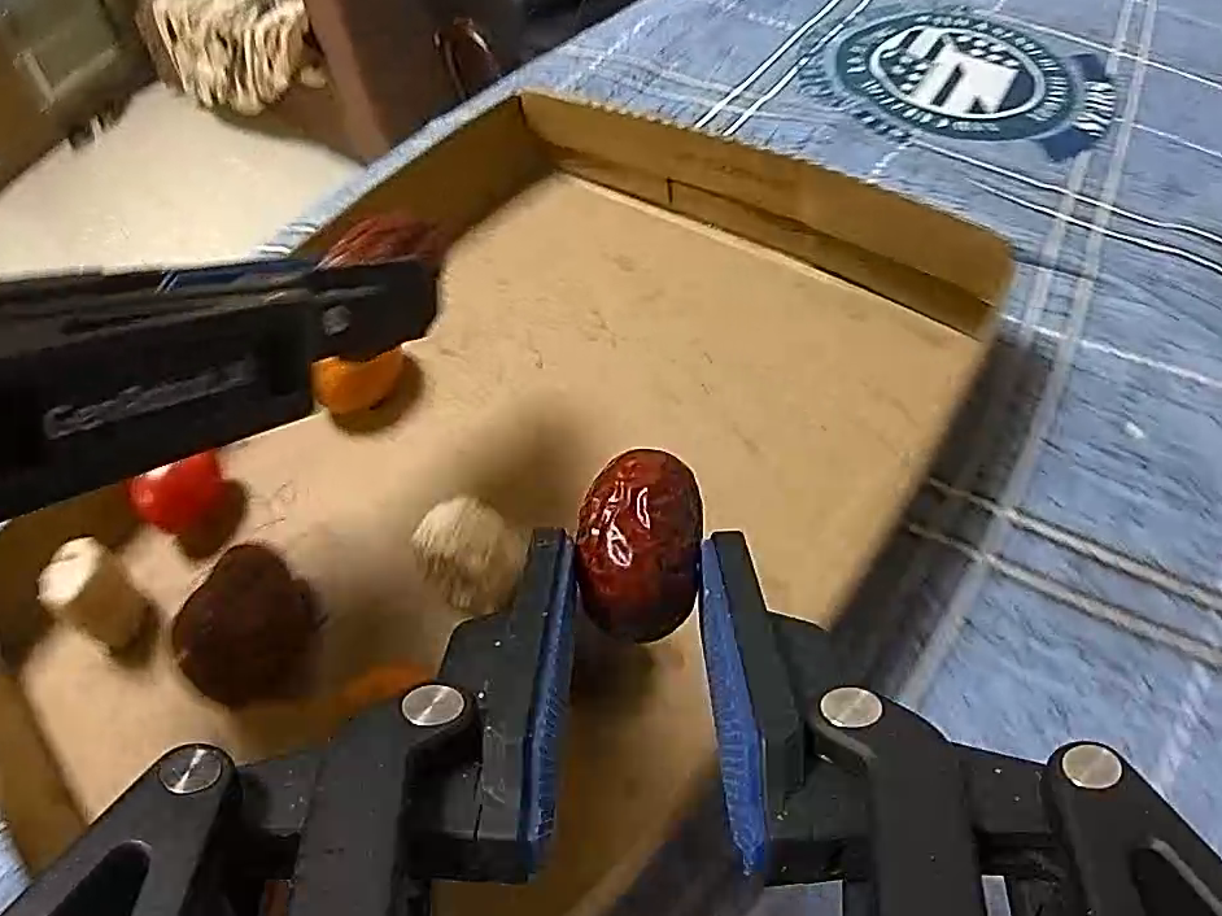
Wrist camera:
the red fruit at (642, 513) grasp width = 0.7 in
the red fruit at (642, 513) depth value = 4.7 in
